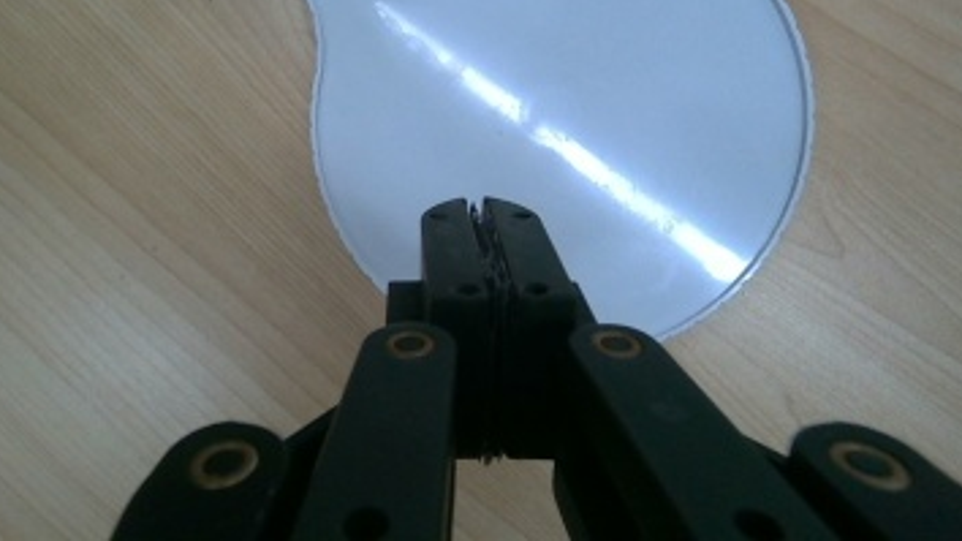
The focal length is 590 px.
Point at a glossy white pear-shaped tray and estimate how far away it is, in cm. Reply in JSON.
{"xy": [563, 72], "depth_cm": 20.6}
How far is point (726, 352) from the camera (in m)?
0.20
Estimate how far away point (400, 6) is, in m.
0.21
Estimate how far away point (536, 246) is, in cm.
9.5
